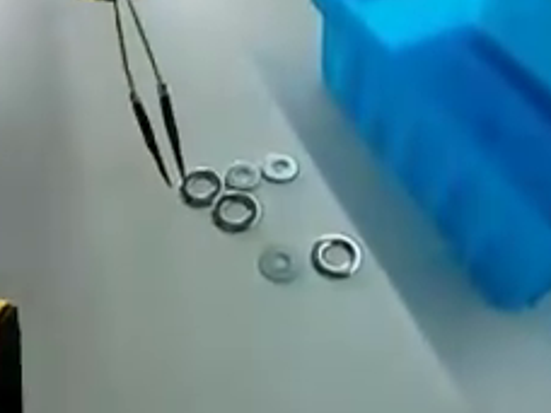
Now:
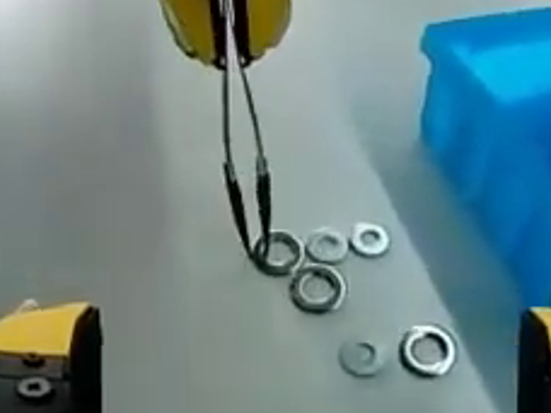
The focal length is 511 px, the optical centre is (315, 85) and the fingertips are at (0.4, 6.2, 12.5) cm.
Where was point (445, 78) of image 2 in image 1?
[337, 26]
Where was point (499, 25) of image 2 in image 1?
out of view
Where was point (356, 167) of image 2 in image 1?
[264, 109]
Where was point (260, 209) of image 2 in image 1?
[168, 130]
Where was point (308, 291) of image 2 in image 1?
[227, 213]
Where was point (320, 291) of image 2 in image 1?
[238, 212]
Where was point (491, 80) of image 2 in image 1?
[379, 25]
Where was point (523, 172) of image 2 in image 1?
[413, 100]
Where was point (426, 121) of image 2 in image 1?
[326, 66]
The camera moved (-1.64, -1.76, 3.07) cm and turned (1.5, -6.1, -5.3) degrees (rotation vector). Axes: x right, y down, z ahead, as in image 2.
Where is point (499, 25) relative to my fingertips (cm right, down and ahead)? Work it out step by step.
Match in image 1: out of view, so can't triangulate
Depth ~ 21.6 cm
Right of the camera ~ 8.1 cm
Down from the camera ~ -2.7 cm
Offset = (right, down, depth) - fingertips = (8.1, -2.7, 21.6) - (0.4, 6.2, 12.5) = (7.7, -8.9, 9.1) cm
Between the fingers? no
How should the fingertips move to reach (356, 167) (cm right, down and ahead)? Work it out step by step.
Match in image 1: (264, 109)
Lens distortion: small
Without the rotation = (264, 109) rotated by (-1.5, 6.1, 5.3) degrees = (316, 120)
Disparity in y = 120 - 167 = -47 px
Pixels from centre = 120 - 85 = 35 px
Depth = (focal length * move down - pixels from centre * move ahead) / disparity = (511 * (-1.76) - 35 * 3.07) / (-47) = (-899.36 - 107.45) / (-47) = -1006.81 / (-47) = 21.4 cm
Right of the camera = (x - centre x) * depth / focal length = (356 - 315) * 21.4 / 511 = 1.7 cm
Down from the camera = (y - centre y) * depth / focal length = (167 - 85) * 21.4 / 511 = 3.4 cm
Offset = (right, down, depth) - fingertips = (1.7, 3.4, 21.4) - (0.4, 6.2, 12.5) = (1.3, -2.8, 8.9) cm
Between the fingers? no
